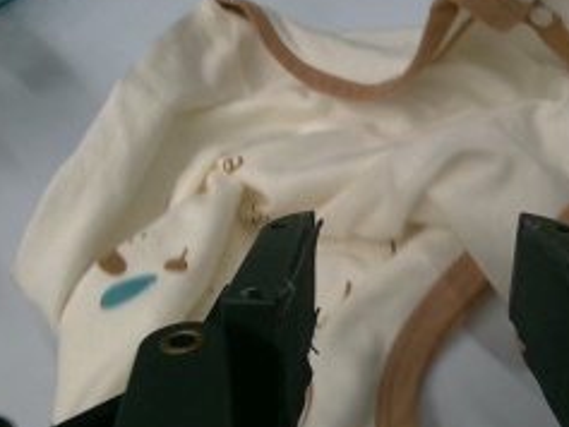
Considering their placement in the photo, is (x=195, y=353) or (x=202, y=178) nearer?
(x=195, y=353)

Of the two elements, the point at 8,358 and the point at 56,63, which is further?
the point at 56,63

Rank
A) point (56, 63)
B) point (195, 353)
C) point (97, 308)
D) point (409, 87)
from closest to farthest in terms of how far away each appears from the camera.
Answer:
point (195, 353) → point (97, 308) → point (409, 87) → point (56, 63)

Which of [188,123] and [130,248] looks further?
[188,123]

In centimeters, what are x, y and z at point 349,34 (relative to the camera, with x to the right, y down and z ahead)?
(3.1, -8.3, 24.2)

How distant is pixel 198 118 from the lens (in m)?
0.215

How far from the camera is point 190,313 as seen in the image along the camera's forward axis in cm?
15.8

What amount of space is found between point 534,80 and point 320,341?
13.4cm

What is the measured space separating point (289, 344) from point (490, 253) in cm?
11.0

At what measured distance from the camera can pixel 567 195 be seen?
0.551ft

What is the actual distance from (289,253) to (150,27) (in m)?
0.240

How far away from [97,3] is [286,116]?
15.8 cm

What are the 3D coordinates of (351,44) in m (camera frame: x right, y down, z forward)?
(0.030, -0.075, 0.230)

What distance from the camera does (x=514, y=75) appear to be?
0.202 meters

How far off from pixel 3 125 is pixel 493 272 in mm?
243

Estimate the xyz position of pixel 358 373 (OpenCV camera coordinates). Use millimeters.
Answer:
(24, 50, 163)

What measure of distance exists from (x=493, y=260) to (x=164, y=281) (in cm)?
10.1

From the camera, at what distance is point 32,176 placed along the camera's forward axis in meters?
0.253

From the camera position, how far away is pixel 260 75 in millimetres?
234

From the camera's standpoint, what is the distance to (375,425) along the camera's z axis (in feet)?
0.498

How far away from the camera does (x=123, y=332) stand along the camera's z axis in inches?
5.93

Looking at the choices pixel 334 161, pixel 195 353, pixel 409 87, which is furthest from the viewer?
pixel 409 87

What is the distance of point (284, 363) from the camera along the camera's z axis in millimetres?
71
